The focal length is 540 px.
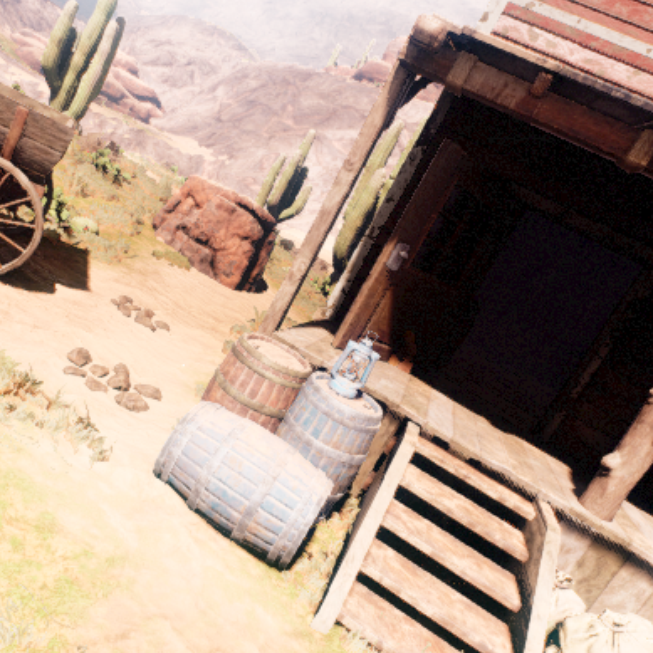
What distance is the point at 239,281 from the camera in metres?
9.69

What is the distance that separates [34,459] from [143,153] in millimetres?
33829

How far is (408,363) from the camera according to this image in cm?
587

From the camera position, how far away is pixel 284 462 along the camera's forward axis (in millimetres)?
3321

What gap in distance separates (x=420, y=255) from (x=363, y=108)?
36958mm

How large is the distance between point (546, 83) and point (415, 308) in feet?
8.07

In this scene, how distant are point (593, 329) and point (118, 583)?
1327 centimetres

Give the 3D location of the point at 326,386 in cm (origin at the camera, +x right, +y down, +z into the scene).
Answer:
(-1, 45, 405)

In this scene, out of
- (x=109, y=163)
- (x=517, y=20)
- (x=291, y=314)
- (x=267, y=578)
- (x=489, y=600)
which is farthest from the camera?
(x=109, y=163)

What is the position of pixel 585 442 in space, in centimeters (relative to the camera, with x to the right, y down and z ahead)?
(282, 127, 617)

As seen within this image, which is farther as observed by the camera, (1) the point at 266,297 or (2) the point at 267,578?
(1) the point at 266,297

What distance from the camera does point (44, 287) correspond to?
5.36 m

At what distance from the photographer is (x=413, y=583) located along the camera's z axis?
3.51m

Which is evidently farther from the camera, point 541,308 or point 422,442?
point 541,308

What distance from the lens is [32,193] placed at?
15.3 feet

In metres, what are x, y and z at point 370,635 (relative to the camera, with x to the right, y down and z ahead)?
(0.24, 1.76, 3.11)

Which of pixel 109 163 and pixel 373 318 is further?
pixel 109 163

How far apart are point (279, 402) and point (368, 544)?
113 centimetres

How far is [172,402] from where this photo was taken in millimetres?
4501

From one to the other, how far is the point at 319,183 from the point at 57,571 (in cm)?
3454

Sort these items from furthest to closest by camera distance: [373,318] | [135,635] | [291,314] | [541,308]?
[541,308] → [291,314] → [373,318] → [135,635]

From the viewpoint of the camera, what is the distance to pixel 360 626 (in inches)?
123

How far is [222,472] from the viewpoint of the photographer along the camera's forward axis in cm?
321
